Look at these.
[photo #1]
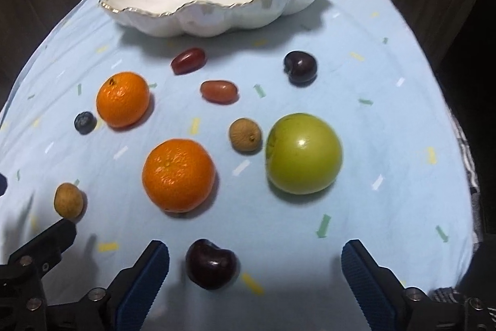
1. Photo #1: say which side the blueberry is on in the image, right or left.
Left.
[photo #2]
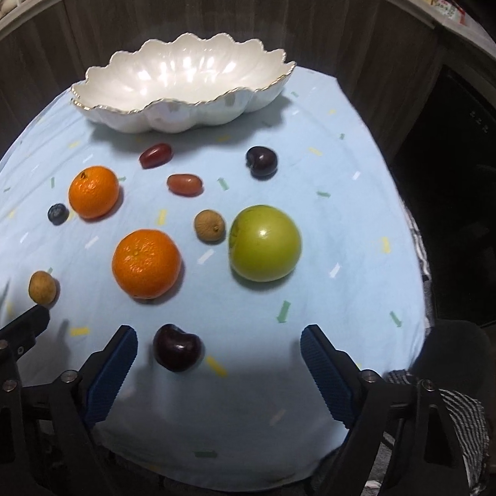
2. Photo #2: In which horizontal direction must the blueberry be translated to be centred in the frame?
Right.
